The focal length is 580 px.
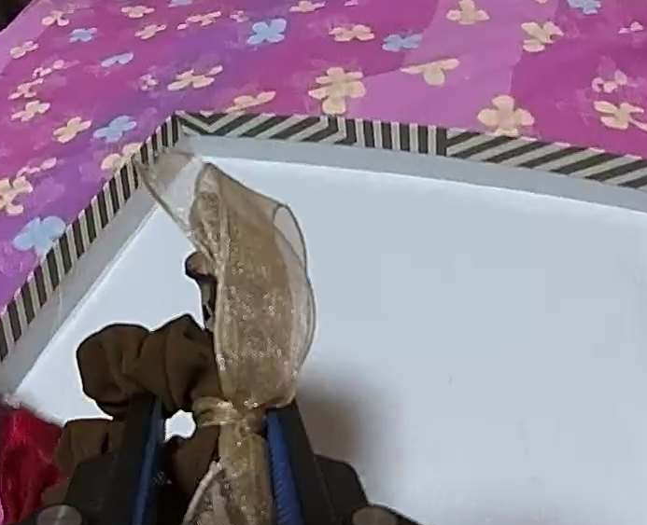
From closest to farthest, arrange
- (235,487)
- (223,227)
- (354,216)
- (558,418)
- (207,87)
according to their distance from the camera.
(235,487) < (223,227) < (558,418) < (354,216) < (207,87)

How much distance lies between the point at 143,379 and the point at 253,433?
0.098 ft

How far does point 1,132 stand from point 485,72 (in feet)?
1.472

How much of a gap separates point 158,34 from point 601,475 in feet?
1.988

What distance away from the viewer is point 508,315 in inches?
10.44

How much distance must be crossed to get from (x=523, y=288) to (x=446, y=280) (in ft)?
0.131

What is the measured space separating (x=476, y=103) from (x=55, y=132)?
14.18 inches

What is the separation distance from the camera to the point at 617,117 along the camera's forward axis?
375 mm

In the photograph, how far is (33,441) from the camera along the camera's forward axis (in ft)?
0.626

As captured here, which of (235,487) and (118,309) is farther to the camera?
(118,309)

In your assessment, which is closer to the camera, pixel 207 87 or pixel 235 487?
pixel 235 487

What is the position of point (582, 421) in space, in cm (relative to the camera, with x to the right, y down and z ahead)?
(11.4, 6.6, 22.2)

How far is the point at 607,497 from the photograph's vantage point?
196 mm

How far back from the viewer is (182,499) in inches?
4.13

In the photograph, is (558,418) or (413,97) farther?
(413,97)

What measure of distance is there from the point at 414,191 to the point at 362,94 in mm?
114

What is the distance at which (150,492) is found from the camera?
85 mm

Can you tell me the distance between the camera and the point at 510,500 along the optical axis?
204 mm

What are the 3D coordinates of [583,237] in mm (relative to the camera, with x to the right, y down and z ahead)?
(145, -14, 293)

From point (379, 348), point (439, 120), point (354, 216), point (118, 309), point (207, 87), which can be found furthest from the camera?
point (207, 87)

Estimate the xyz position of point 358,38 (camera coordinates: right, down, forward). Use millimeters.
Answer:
(40, -208, 509)

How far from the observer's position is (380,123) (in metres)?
0.329

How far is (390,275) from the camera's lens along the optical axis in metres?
0.292
